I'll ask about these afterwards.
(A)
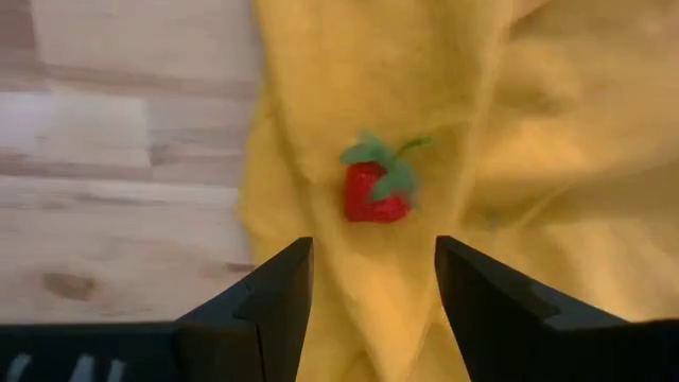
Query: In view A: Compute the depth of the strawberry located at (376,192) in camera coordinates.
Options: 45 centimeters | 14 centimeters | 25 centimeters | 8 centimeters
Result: 14 centimeters
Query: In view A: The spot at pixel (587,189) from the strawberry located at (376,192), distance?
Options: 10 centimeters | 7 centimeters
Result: 10 centimeters
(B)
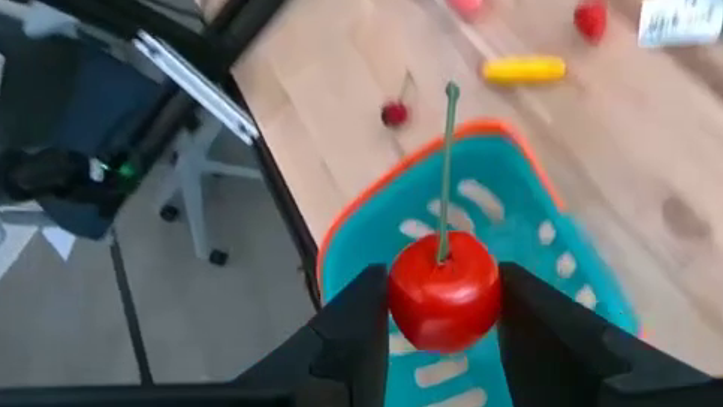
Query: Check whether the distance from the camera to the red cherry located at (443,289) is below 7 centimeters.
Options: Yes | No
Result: No
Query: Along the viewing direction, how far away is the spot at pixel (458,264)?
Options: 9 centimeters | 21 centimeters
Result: 9 centimeters
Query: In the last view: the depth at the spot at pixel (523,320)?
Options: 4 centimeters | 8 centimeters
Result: 8 centimeters
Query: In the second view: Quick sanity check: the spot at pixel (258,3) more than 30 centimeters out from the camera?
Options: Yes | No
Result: Yes
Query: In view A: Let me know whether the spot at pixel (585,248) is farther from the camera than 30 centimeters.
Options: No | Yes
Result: No
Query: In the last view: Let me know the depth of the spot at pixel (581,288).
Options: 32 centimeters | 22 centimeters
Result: 32 centimeters
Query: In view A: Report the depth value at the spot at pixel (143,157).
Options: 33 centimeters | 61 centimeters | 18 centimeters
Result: 18 centimeters
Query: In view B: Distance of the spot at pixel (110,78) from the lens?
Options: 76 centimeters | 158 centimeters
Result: 158 centimeters
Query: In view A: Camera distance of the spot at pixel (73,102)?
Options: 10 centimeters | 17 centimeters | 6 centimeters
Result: 17 centimeters
